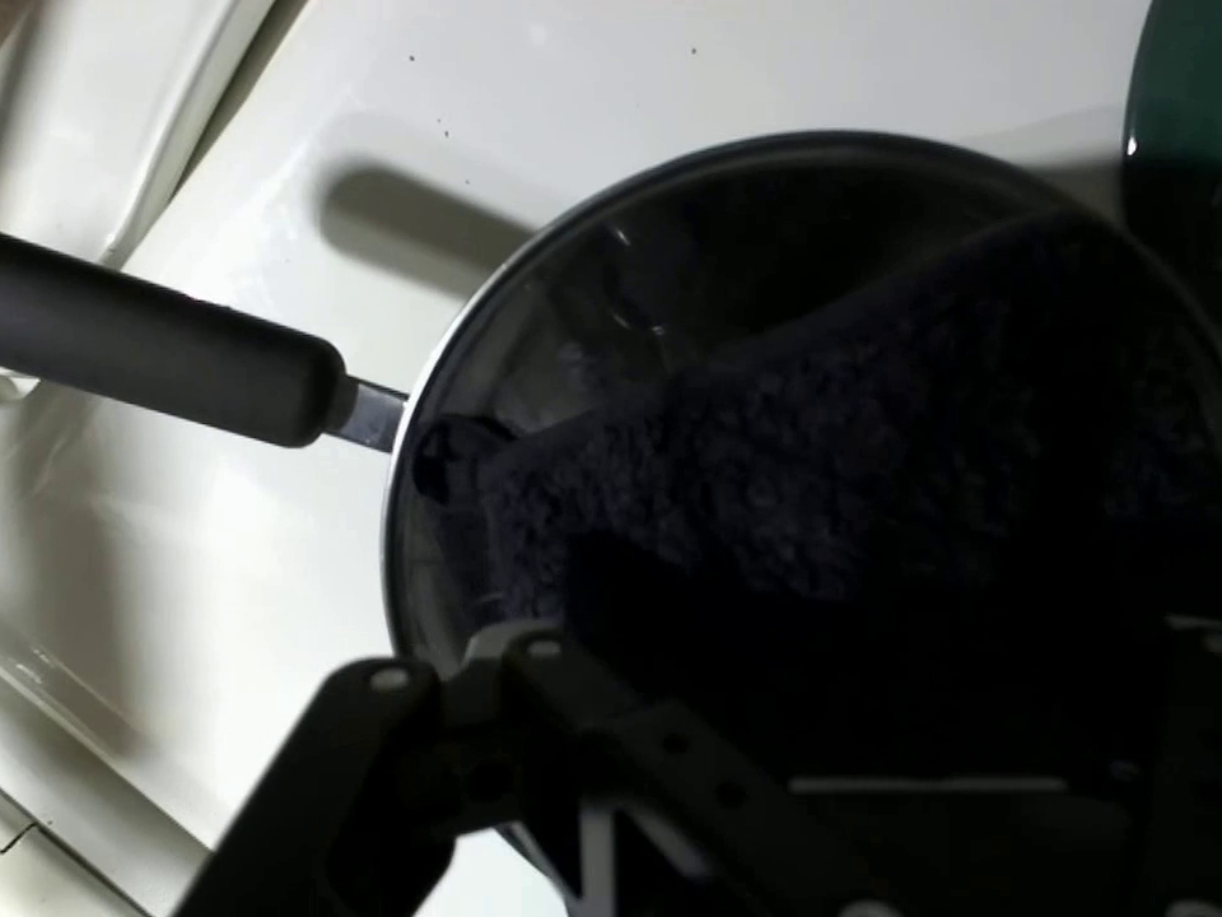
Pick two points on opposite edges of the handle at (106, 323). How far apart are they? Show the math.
Real size ≈ 2.7 cm
Endpoints: (84, 391), (123, 274)
Size in pixels = √((123 - 84)² + (391 - 274)²) = 123 px
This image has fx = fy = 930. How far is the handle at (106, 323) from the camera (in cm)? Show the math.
Distance = focal length · real size / size in pixels = 930 · 2.7 / 123 = 20.4 cm
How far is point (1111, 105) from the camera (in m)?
0.285
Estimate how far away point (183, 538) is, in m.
0.349
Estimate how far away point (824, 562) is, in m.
0.146
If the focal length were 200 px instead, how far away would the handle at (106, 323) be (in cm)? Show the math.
Distance = focal length · real size / size in pixels = 200 · 2.7 / 123 = 4.4 cm
